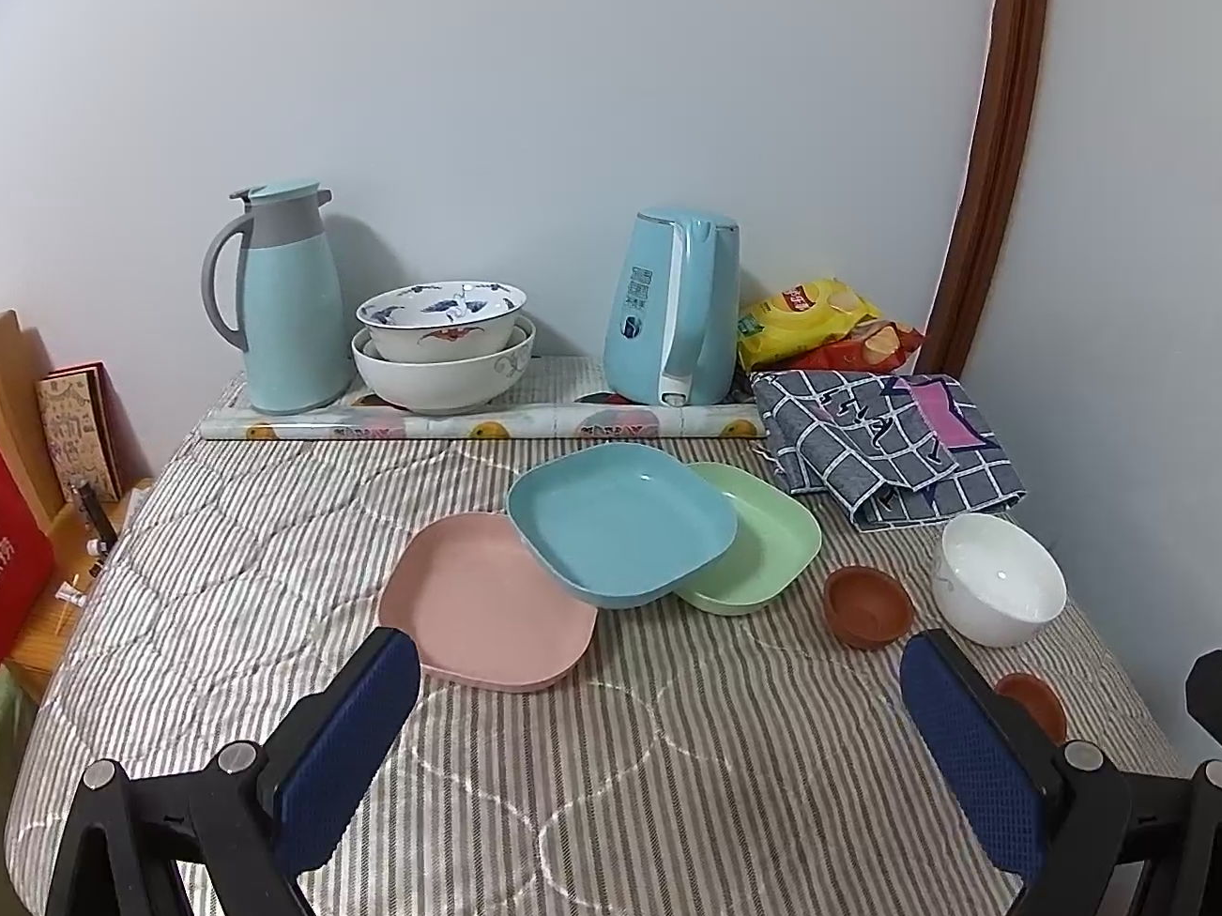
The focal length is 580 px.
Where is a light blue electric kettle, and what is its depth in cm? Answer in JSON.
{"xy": [672, 310], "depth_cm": 54.2}
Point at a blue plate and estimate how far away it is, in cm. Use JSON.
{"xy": [620, 521], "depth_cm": 41.8}
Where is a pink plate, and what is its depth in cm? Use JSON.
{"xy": [484, 615], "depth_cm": 37.3}
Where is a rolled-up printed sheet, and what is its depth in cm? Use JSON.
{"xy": [484, 427], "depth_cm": 52.9}
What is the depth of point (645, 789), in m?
0.290
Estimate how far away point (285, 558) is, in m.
0.382
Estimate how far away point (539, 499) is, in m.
0.416
